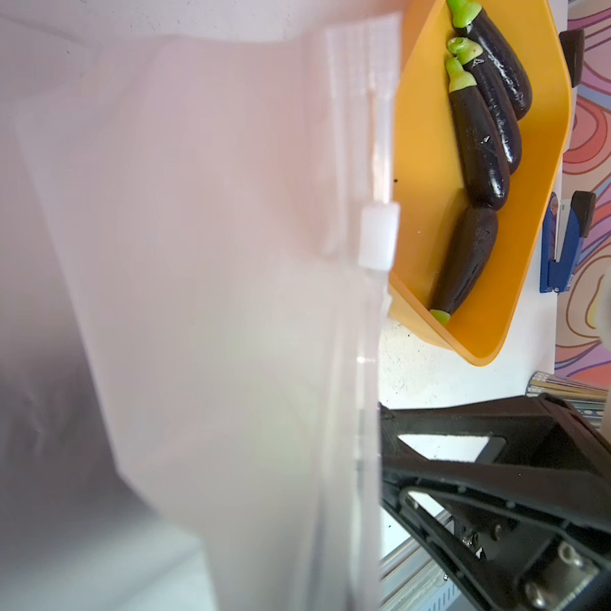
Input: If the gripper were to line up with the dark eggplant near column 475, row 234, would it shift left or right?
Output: Right
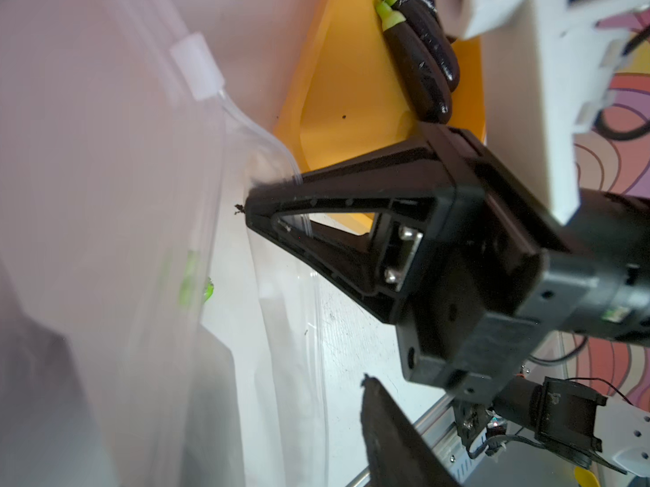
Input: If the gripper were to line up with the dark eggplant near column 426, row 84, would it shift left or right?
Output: Right
